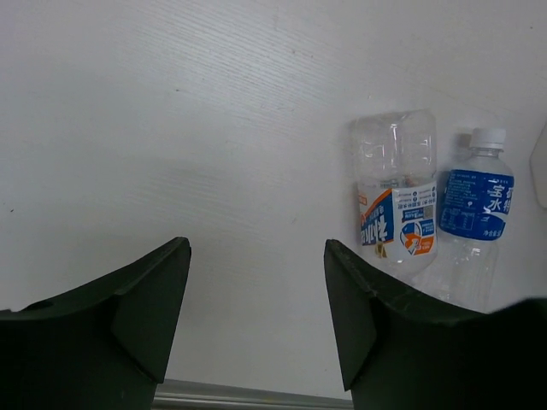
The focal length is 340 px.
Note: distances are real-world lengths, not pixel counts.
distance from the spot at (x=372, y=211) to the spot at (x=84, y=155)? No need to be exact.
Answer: 272 mm
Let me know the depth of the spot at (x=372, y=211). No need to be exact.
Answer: 326 mm
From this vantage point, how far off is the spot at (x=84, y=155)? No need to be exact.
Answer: 299 mm
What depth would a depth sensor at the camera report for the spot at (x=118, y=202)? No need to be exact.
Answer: 313 mm
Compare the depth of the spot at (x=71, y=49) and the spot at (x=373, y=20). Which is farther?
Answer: the spot at (x=373, y=20)
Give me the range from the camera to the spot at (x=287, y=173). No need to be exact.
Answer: 342 mm
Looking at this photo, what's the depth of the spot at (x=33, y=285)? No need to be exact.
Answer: 312 mm
